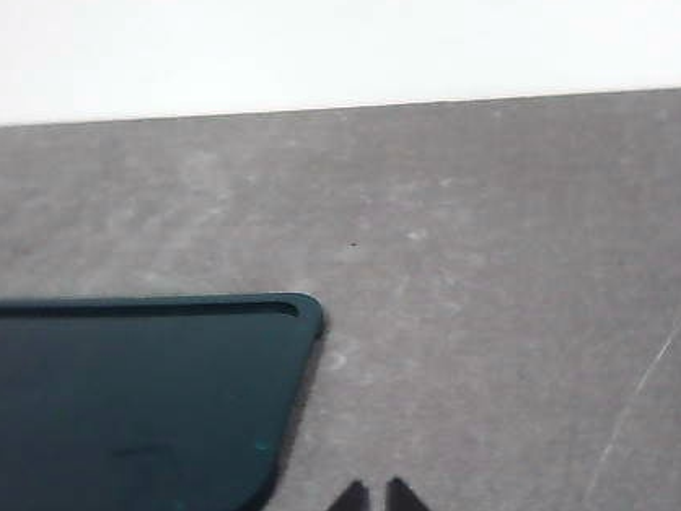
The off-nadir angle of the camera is 62 degrees.
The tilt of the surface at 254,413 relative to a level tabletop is 3 degrees.
